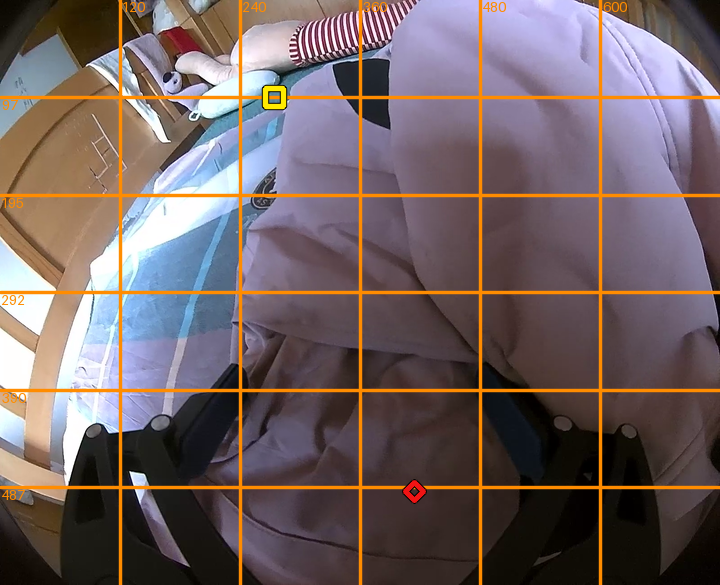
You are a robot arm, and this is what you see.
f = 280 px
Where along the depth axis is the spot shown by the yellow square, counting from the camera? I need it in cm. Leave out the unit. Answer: 56.9
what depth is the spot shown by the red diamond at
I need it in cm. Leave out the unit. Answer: 7.3
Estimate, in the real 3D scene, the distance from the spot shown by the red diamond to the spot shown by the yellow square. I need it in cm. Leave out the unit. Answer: 78.9
